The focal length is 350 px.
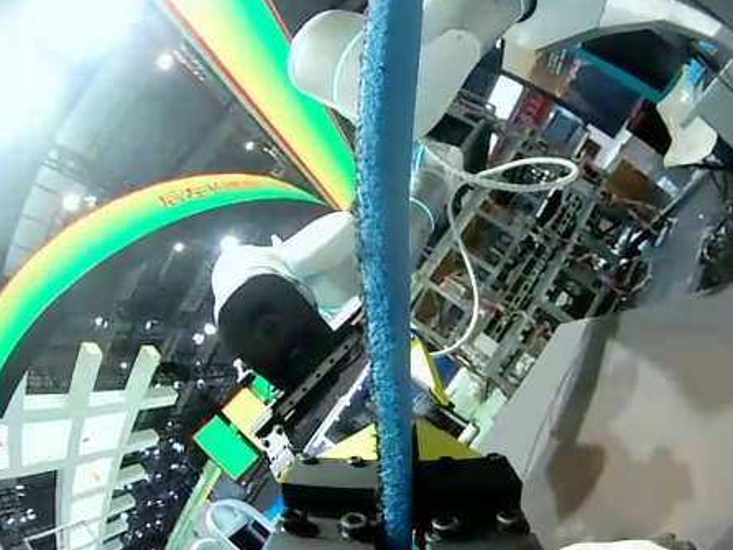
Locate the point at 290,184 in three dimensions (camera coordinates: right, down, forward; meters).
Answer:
(-1.388, -1.608, 5.989)

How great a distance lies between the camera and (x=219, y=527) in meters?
4.295

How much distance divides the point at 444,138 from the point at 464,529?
9.105 feet

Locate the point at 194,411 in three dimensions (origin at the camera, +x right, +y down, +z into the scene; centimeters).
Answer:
(-412.8, 305.7, 700.3)

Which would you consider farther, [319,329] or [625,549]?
[319,329]

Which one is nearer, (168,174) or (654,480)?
(654,480)

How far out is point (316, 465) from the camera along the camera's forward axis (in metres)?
0.080

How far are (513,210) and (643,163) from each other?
2827 mm

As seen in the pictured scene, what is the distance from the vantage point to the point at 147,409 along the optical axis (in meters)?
5.666

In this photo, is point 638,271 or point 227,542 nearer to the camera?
point 638,271

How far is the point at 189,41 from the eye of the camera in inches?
127.26

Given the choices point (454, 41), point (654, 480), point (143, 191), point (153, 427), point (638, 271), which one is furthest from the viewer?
point (153, 427)

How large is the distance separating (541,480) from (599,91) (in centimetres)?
591.0

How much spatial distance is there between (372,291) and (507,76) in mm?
7535

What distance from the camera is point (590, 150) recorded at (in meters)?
4.473

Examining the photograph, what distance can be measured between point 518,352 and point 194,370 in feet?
22.479

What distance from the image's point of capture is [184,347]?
246.55 inches

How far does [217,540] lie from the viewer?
159.08 inches

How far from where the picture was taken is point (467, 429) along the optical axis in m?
3.848

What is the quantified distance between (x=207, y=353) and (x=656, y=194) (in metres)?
8.050

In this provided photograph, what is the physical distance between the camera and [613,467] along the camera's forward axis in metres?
0.248

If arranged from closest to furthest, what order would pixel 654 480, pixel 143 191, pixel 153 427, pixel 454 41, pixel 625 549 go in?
pixel 625 549 < pixel 654 480 < pixel 454 41 < pixel 143 191 < pixel 153 427

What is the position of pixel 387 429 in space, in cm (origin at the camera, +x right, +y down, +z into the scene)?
(0.3, 3.0, 6.4)
